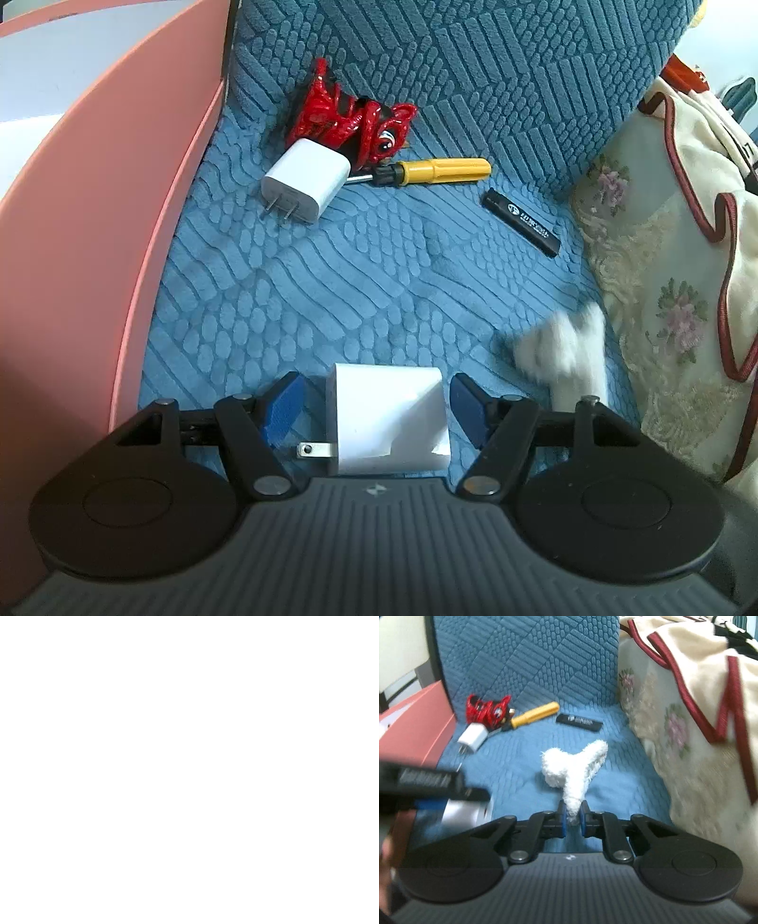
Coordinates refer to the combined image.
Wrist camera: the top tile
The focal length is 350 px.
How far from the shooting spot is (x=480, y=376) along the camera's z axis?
0.669ft

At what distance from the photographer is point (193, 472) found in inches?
2.31

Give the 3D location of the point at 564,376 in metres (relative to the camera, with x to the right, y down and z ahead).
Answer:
(0.108, 0.046, 0.183)

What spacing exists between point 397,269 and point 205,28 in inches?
7.64

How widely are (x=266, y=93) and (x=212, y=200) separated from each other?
10.0cm

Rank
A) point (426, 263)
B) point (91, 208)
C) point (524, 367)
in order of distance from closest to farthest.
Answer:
point (91, 208) → point (524, 367) → point (426, 263)

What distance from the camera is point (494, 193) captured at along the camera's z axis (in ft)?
0.957

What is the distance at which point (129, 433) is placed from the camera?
7.0 cm

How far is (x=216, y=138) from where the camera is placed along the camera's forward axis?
0.223m

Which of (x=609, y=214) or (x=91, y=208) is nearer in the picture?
(x=91, y=208)

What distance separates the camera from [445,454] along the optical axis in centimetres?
13.5

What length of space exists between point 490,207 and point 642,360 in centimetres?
19.4

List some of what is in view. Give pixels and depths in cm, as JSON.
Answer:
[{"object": "white charger", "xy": [389, 416], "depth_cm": 13.7}]

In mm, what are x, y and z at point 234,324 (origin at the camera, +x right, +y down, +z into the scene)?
(-73, 14, 171)

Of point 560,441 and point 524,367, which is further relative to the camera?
point 524,367

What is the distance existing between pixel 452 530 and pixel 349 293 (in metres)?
0.161

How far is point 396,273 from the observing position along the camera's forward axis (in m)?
0.222

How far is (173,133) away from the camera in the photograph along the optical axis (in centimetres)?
14.7
